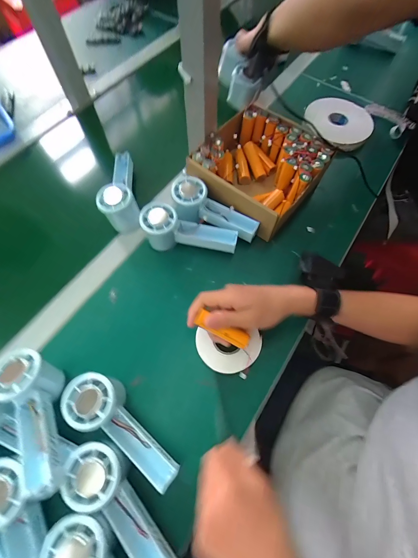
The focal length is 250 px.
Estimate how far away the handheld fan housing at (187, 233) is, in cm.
40.5
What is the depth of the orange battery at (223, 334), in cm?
32.0
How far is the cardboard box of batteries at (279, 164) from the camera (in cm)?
44.8
